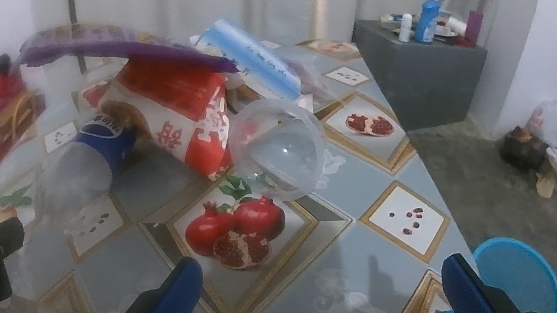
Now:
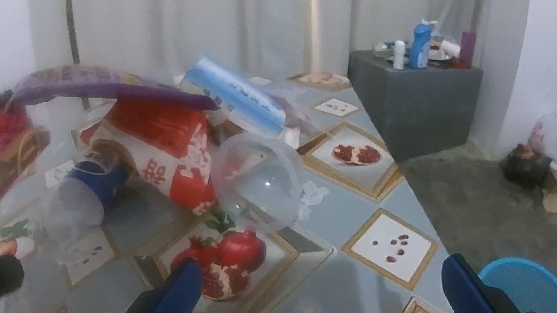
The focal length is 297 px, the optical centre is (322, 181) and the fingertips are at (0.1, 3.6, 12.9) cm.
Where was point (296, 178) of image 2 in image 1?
[322, 146]
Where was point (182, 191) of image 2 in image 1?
[199, 155]
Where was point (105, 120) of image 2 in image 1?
[115, 80]
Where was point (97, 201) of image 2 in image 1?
[105, 166]
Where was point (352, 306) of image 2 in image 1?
[372, 276]
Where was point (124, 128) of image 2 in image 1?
[137, 90]
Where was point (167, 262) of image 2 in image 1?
[181, 231]
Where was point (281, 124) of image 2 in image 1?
[298, 91]
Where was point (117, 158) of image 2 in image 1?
[128, 121]
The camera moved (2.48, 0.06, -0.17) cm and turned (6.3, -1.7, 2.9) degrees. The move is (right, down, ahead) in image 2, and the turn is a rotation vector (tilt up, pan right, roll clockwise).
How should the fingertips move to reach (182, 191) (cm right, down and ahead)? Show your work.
Same point in image 1: (199, 155)
Lens distortion: too large to triangulate
Depth by eye ≈ 23.1 cm
Right of the camera ≈ -11.9 cm
Down from the camera ≈ 0.8 cm
From the fingertips = (right, down, depth) − fingertips = (-11.9, 0.8, 23.1) − (0.1, 3.6, 12.9) = (-12.0, -2.8, 10.2) cm
Between the fingers? no
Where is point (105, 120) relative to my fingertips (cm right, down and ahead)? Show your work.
Same point in image 1: (115, 80)
Lens distortion: too large to triangulate
Depth by eye ≈ 22.6 cm
Right of the camera ≈ -21.1 cm
Down from the camera ≈ -6.0 cm
From the fingertips = (right, down, depth) − fingertips = (-21.1, -6.0, 22.6) − (0.1, 3.6, 12.9) = (-21.2, -9.6, 9.7) cm
Between the fingers? no
